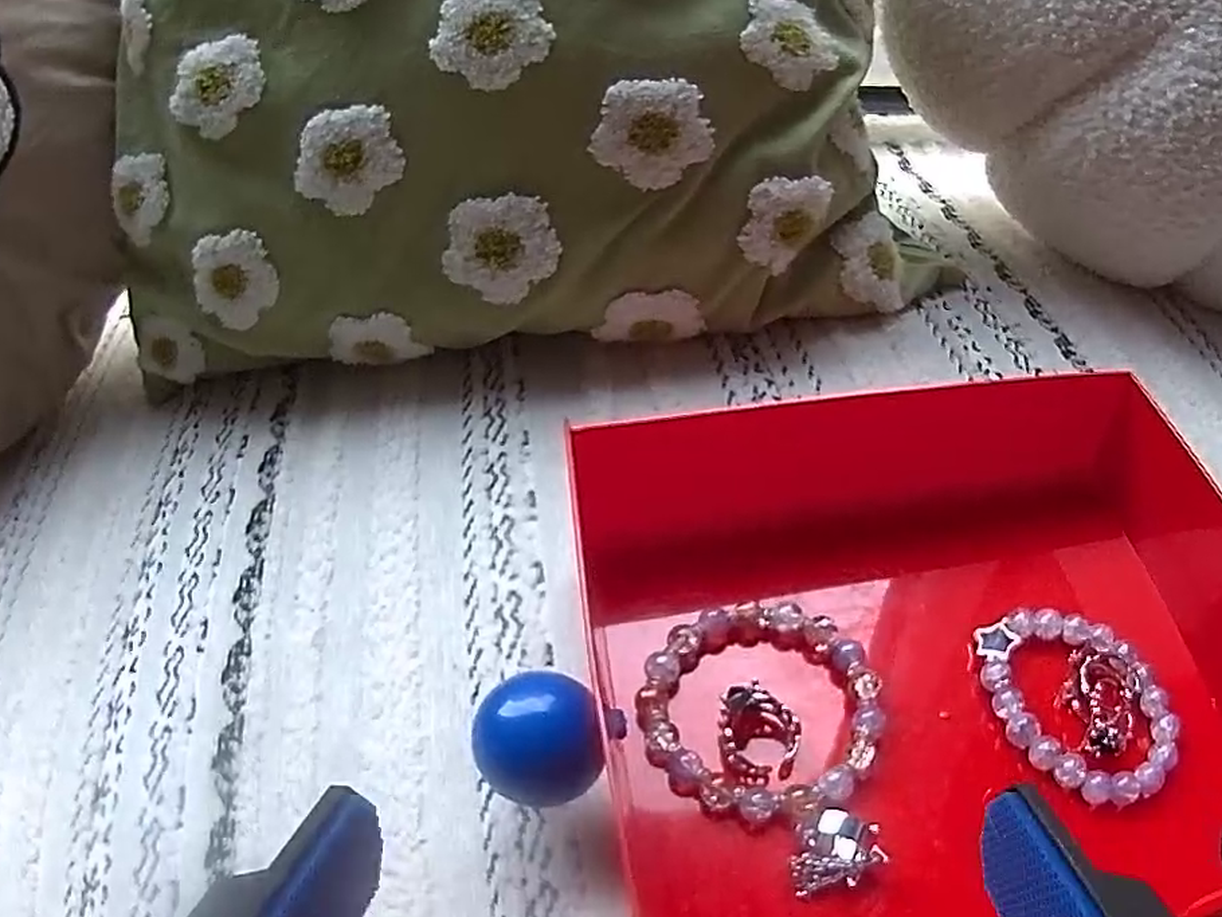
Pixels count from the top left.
Tell me if the blue ball would slide into a 10 mm opening without touching the sides. Return a boolean.
False
Estimate the camera's range to the blue ball. [millimeters] Answer in a sentence.
I'd estimate 188 mm.
Determine the distance from the blue ball at (535,729) to the red tray at (915,517). [millimeters] Tell me briefly.
Somewhere around 156 mm.
